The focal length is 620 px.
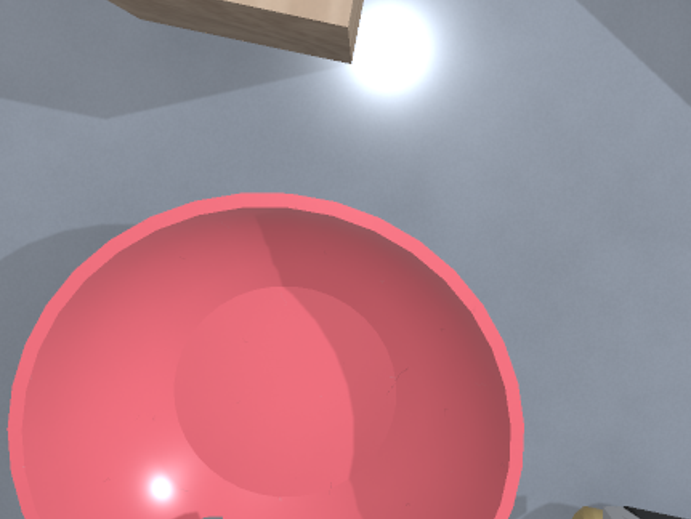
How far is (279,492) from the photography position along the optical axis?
0.173 metres

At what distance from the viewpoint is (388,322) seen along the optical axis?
6.33 inches

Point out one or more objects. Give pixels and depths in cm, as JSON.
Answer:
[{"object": "bowl", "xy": [270, 412], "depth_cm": 16.9}]

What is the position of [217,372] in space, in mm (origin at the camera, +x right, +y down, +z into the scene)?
(-34, 30, 167)

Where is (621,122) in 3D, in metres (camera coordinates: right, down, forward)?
(0.073, -0.036, 0.157)

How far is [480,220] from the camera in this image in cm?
16.2

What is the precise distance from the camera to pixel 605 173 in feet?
0.522

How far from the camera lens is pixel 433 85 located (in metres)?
0.156

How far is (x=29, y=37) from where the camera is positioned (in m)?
0.157

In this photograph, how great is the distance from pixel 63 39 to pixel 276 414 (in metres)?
0.111

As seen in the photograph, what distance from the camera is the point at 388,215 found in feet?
0.534

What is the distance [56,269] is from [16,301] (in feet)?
0.046

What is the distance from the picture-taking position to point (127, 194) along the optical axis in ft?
0.536
